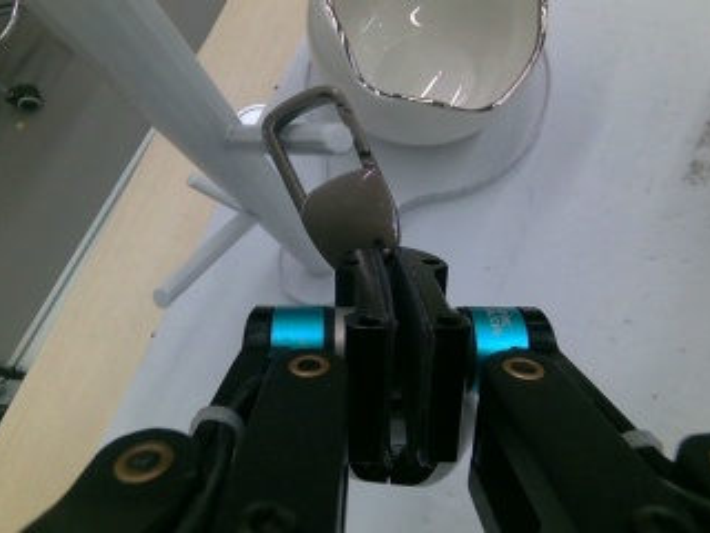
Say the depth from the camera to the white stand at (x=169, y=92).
12.0 cm

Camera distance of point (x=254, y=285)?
32.5 cm

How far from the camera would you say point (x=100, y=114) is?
114.2 cm

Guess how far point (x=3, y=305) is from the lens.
105.3 cm

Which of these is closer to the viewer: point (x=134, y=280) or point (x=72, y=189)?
point (x=134, y=280)

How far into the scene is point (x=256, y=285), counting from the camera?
32.5 cm

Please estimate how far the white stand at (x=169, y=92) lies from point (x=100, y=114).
121.6 cm

